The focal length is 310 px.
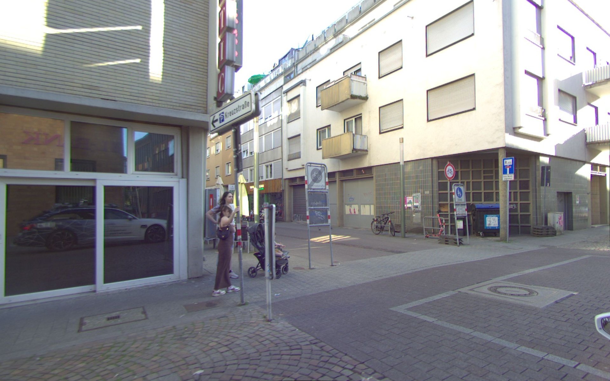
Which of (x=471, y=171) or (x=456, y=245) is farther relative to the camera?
(x=471, y=171)

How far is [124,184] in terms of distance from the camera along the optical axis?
5866 mm

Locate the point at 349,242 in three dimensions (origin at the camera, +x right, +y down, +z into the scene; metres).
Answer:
(1.67, 1.88, 12.44)

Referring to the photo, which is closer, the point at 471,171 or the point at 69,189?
the point at 69,189

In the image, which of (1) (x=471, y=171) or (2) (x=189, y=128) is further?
(1) (x=471, y=171)

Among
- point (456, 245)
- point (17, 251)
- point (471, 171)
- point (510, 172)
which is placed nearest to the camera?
point (17, 251)

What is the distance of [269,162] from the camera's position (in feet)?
98.7

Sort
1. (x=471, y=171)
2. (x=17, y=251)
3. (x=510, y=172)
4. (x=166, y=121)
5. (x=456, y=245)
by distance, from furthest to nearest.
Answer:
(x=471, y=171) → (x=510, y=172) → (x=456, y=245) → (x=166, y=121) → (x=17, y=251)

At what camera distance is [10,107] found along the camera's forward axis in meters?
5.01

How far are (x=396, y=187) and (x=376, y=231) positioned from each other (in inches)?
105

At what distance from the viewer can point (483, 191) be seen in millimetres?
14883

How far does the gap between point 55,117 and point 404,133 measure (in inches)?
575

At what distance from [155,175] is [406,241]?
30.4 ft

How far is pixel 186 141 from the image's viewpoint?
650cm

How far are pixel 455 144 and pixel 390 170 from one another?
397 centimetres

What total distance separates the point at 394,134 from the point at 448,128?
3.23 meters

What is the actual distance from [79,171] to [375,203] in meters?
15.1

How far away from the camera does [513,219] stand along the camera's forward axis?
14581mm

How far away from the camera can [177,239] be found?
641 cm

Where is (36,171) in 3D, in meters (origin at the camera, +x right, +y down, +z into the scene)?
(-4.50, -0.34, 5.20)

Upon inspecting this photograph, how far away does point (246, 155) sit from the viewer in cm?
3472

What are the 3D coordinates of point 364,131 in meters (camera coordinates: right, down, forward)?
(3.49, -3.57, 18.97)

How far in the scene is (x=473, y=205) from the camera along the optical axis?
13852 mm
